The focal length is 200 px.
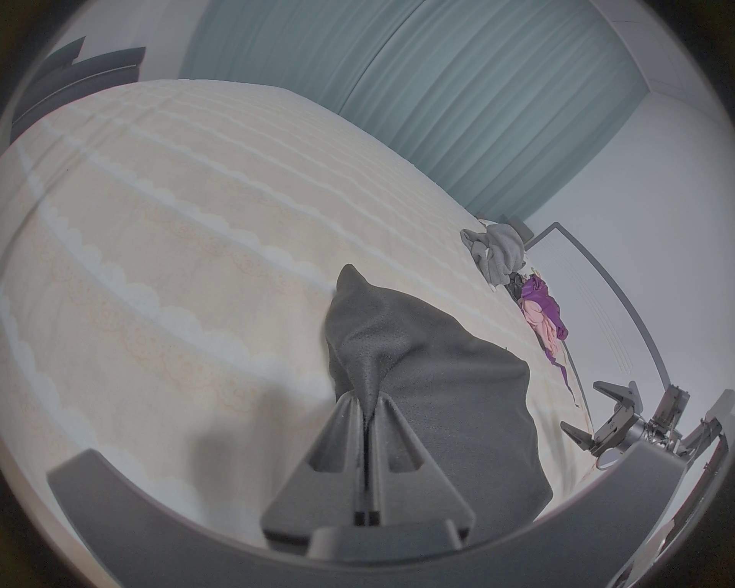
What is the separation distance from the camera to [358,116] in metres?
1.081

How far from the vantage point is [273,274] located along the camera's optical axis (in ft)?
0.427

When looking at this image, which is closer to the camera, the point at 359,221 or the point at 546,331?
the point at 359,221

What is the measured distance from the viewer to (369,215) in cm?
26.2

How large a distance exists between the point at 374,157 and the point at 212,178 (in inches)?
20.71

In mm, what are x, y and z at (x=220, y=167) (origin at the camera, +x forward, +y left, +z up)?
(153, 151, 131)

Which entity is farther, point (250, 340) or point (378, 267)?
point (378, 267)

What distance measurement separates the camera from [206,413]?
6.7cm

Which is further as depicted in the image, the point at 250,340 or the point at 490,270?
the point at 490,270

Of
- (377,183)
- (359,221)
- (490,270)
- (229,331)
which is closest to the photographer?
(229,331)

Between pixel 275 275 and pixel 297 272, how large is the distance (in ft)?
0.057

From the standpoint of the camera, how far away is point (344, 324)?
122mm

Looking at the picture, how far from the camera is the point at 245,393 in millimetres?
83

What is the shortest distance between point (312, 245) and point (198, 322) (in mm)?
109

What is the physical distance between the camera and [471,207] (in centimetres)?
146.5

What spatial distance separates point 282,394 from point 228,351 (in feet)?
0.118

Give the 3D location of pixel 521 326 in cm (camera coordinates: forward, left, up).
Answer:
(42.3, -39.4, -8.2)

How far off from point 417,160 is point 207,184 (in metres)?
1.518

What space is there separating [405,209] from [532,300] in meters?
0.493

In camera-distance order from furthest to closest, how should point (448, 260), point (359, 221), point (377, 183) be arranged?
point (377, 183) → point (448, 260) → point (359, 221)

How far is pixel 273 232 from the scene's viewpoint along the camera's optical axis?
150 millimetres

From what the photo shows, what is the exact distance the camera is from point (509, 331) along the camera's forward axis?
0.346m

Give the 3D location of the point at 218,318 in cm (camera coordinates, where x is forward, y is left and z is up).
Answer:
(9.4, 8.2, -1.3)
